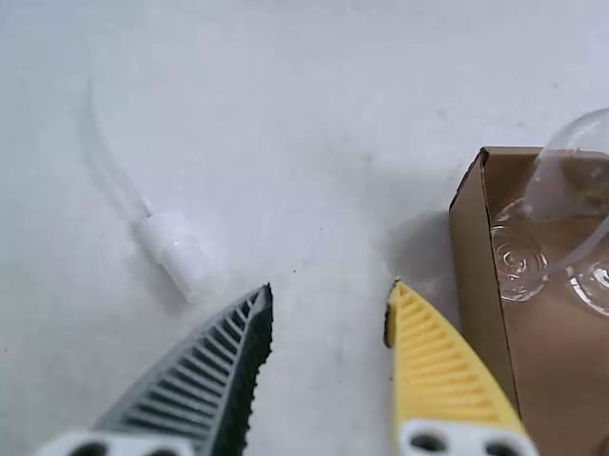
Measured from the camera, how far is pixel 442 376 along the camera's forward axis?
0.335 feet

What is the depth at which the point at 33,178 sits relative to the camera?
0.691 feet

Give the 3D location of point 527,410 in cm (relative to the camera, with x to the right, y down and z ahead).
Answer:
(9.2, 7.4, 17.2)

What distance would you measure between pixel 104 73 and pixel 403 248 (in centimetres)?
18.5

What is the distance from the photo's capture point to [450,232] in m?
0.206

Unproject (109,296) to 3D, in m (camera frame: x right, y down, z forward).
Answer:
(-0.081, 0.032, 0.189)

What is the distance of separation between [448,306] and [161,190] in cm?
14.4

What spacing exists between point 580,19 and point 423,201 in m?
0.168

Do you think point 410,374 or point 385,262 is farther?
point 385,262

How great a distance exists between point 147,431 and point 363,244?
0.140m

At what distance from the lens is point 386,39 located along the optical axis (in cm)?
25.5

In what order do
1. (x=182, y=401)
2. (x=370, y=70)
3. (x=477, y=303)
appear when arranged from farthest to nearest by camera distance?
(x=370, y=70)
(x=477, y=303)
(x=182, y=401)

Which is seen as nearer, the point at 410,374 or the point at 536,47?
the point at 410,374

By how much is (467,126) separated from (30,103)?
232mm

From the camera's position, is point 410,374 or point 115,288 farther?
point 115,288

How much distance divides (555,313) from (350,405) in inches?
3.87

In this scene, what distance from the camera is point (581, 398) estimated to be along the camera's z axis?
0.175 meters

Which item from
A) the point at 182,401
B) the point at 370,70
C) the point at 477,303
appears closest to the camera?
the point at 182,401

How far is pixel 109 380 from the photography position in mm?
175

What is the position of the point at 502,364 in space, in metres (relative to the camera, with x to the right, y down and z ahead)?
(0.066, 0.045, 0.139)

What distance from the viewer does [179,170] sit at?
0.706 feet

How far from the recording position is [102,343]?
181 millimetres

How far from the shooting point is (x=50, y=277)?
191 mm
